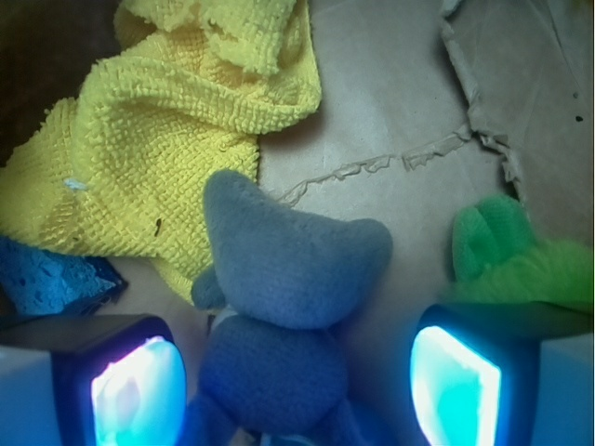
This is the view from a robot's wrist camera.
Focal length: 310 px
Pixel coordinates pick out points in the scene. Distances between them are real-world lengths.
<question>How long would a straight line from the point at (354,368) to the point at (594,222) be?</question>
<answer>3.9 in</answer>
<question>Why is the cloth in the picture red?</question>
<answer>It's yellow, not red.</answer>
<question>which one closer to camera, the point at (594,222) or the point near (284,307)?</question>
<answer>The point near (284,307)</answer>
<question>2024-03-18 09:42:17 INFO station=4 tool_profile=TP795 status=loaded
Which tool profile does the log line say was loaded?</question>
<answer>The log line says tool profile TP795 was loaded.</answer>
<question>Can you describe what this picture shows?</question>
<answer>A blue plush toy lies on a torn brown cardboard-like surface near a yellow cloth, a fuzzy green item and a shiny blue object, with two glowing gripper fingers at the bottom.</answer>
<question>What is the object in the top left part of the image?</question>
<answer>A crumpled cloth or towel</answer>
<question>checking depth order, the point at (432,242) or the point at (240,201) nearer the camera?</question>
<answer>The point at (240,201)</answer>
